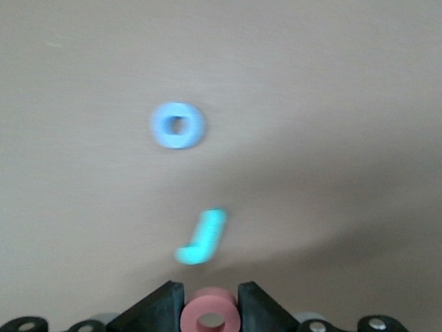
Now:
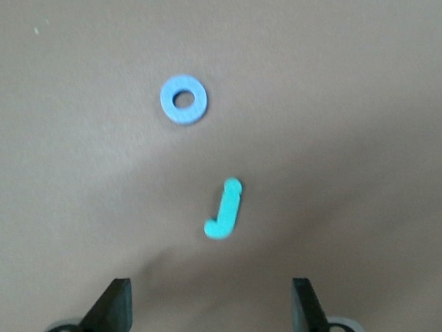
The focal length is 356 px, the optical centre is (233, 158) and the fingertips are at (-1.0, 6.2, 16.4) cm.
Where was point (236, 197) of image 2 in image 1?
[215, 226]
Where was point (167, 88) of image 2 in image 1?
[163, 113]
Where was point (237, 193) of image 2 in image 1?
[217, 223]
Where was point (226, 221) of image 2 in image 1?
[201, 248]
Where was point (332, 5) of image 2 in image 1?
[341, 46]
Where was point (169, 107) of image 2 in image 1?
[163, 131]
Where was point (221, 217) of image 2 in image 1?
[195, 245]
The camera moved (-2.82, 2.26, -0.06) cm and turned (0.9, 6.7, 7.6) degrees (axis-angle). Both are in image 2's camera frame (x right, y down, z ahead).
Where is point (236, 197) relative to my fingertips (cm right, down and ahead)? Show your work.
In image 1: (215, 226)
Lens distortion: small
Corrected for the turn = (215, 226) rotated by (-0.9, -6.7, -7.6) degrees = (183, 237)
Shift in x = 183 - 236 = -53 px
Pixels from centre = 183 - 233 = -50 px
Depth = (focal length × move right - pixels from centre × move ahead) / shift = (356 × (-2.82) - (-50) × (-0.06)) / (-53) = (-1003.92 - 3) / (-53) = -1006.92 / (-53) = 19.0 cm
Right of the camera = (x - centre x) × depth / focal length = (236 - 233) × 19.0 / 356 = 0.2 cm
Down from the camera = (y - centre y) × depth / focal length = (197 - 158) × 19.0 / 356 = 2.1 cm
From the fingertips = (right, down, depth) - fingertips = (0.2, 2.1, 19.0) - (-1.0, 6.2, 16.4) = (1.2, -4.1, 2.6) cm
Would closing now pinch that exact spot? no
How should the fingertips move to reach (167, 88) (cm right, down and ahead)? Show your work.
In image 1: (163, 113)
Lens distortion: small
Corrected for the turn = (163, 113) rotated by (-0.9, -6.7, -7.6) degrees = (114, 130)
Shift in x = 114 - 167 = -53 px
Pixels from centre = 114 - 233 = -119 px
Depth = (focal length × move right - pixels from centre × move ahead) / shift = (356 × (-2.82) - (-119) × (-0.06)) / (-53) = (-1003.92 - 7.14) / (-53) = -1011.06 / (-53) = 19.1 cm
Right of the camera = (x - centre x) × depth / focal length = (167 - 233) × 19.1 / 356 = -3.5 cm
Down from the camera = (y - centre y) × depth / focal length = (88 - 158) × 19.1 / 356 = -3.8 cm
From the fingertips = (right, down, depth) - fingertips = (-3.5, -3.8, 19.1) - (-1.0, 6.2, 16.4) = (-2.5, -10.0, 2.7) cm
Would closing now pinch that exact spot? no
